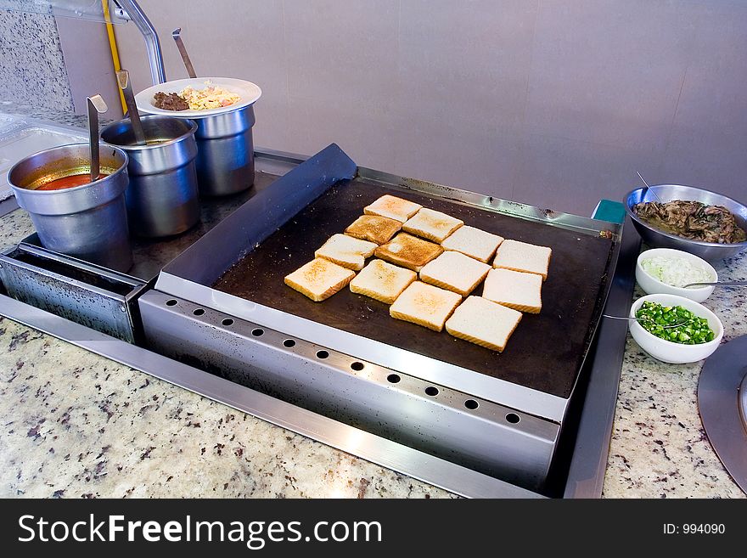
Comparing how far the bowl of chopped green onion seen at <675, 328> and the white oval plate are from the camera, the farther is the white oval plate.
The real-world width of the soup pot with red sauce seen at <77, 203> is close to 0.2 metres.
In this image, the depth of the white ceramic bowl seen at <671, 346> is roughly 1.2 metres.
